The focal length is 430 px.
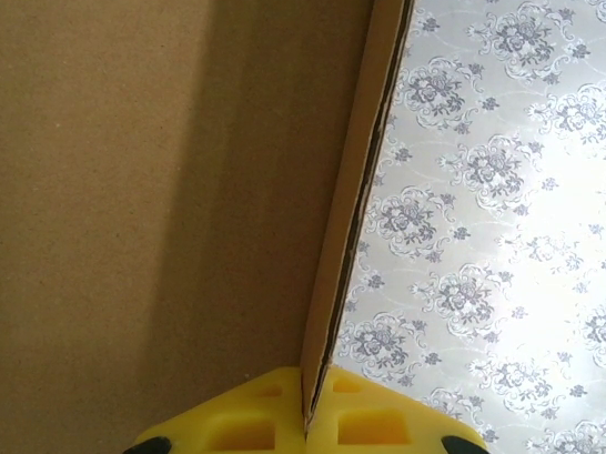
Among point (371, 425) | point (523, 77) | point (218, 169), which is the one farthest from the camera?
point (523, 77)

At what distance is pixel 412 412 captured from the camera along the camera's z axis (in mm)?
70

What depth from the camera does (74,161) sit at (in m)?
0.12

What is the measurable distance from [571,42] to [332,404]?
0.42 meters

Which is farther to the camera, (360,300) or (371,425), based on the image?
(360,300)

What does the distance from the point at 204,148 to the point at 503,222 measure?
337 millimetres

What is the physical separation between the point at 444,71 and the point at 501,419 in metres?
0.32

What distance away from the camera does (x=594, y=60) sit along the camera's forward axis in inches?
14.63

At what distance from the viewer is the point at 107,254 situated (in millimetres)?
121

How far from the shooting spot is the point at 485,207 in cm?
38.4

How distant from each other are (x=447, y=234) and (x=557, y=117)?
13.9cm

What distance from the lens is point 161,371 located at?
0.396 feet

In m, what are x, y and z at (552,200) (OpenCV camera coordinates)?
(0.219, -0.023, 0.380)

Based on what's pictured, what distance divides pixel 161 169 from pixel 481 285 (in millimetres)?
342

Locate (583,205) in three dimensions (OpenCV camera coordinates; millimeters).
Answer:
(245, -19, 378)

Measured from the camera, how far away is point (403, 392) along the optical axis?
1.304ft

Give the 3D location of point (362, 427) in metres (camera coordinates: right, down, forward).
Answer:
(0.010, 0.034, 0.073)

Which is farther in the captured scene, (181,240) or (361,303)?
(361,303)

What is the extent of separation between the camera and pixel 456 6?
37.7 centimetres

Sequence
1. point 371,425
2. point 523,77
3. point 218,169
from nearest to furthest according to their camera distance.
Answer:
point 371,425
point 218,169
point 523,77

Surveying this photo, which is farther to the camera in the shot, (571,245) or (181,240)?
(571,245)

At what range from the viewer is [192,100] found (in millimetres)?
114

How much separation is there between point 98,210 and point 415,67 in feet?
1.10
